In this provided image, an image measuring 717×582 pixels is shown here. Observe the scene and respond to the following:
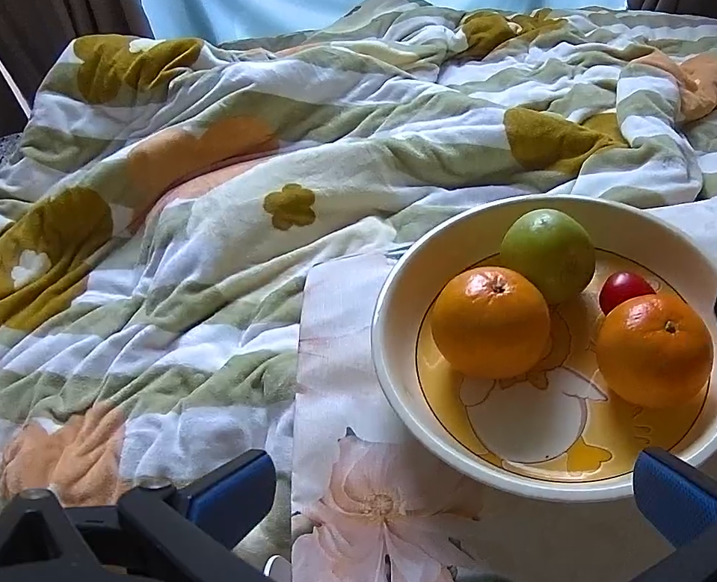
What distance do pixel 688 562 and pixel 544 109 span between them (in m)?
0.862

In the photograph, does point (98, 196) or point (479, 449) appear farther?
point (98, 196)

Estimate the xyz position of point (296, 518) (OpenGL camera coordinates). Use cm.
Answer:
(-3.1, -10.3, -24.1)

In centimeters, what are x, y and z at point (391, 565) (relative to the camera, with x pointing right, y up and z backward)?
(1.1, -12.0, -22.4)

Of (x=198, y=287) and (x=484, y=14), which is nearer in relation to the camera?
(x=198, y=287)

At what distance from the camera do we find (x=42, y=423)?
0.566 metres

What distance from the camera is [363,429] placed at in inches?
10.76

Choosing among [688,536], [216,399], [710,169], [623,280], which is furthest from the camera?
[710,169]

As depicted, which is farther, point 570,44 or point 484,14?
point 484,14

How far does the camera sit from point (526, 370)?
0.258m

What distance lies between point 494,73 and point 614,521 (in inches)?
34.41

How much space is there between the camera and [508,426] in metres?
0.252

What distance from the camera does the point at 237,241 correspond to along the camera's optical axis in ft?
2.174

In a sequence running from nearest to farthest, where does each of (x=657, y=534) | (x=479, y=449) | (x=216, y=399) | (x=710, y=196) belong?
(x=657, y=534)
(x=479, y=449)
(x=216, y=399)
(x=710, y=196)

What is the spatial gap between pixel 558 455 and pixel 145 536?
0.667 ft

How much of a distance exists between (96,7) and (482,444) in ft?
4.507

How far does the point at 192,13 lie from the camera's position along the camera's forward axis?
4.396 feet

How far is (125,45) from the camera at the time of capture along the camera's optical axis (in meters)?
0.895

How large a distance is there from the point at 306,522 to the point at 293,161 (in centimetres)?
55.5

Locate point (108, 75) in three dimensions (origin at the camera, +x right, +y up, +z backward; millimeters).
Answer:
(-455, 380, -867)

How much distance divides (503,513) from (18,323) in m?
0.703

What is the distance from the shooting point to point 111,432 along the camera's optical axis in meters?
0.550

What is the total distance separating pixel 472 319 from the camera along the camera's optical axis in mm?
248
